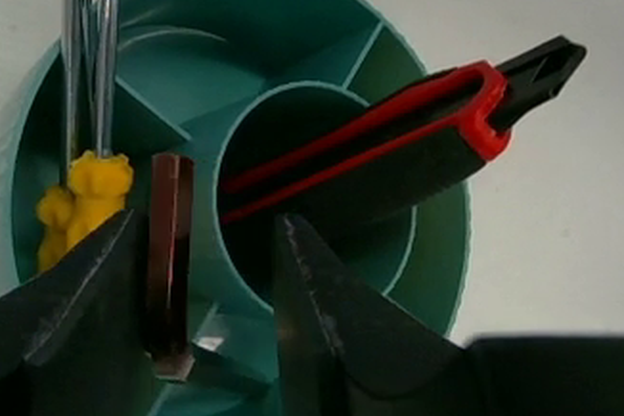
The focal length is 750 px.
* **the teal bowl near (249, 54) left/right of gripper:** Right
* **the teal bowl near (249, 54) offset from the fingertips along pointing direction:** 5 inches
